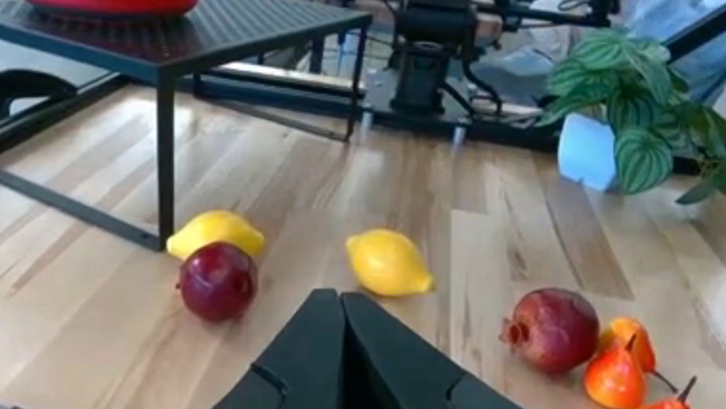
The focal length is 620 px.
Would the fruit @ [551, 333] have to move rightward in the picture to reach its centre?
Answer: no
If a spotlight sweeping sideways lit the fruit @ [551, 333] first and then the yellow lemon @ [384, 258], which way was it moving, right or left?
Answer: left
